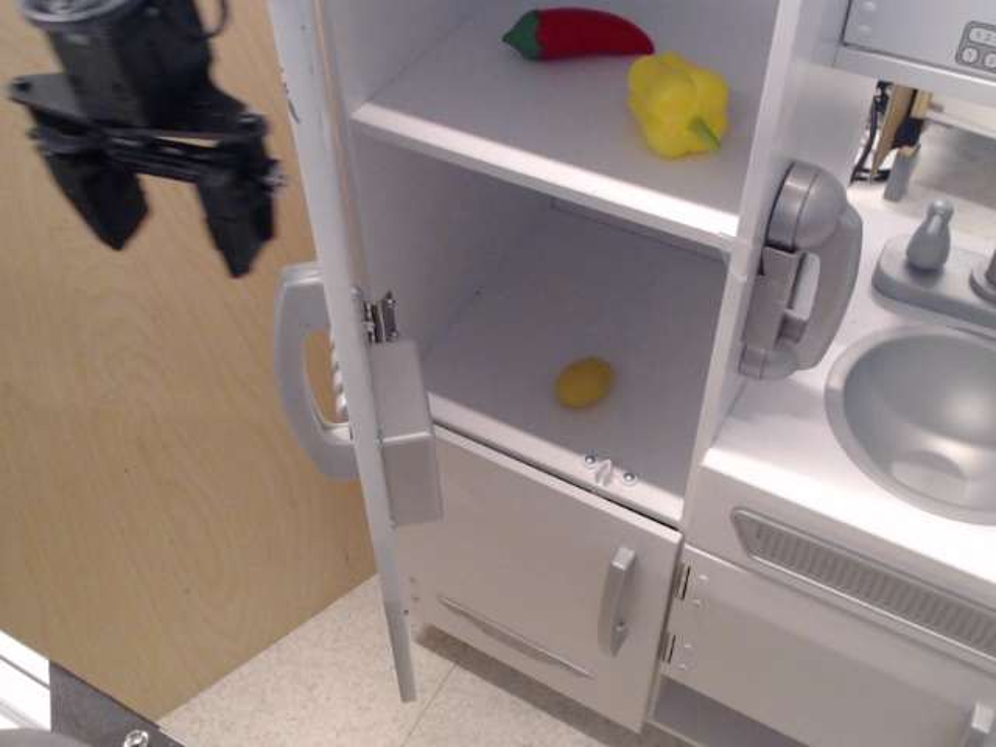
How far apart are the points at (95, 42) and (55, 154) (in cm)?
6.2
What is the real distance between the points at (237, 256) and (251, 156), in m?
0.045
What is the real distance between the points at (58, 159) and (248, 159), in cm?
7.3
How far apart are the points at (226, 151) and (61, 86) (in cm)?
6.8
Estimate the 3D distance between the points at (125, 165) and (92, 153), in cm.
1.3
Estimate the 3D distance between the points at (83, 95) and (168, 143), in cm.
3.4
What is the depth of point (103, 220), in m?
0.370
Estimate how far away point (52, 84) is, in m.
0.341
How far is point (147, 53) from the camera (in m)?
0.311
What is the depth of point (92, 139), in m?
0.350
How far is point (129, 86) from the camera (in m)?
0.309
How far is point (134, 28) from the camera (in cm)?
30.3
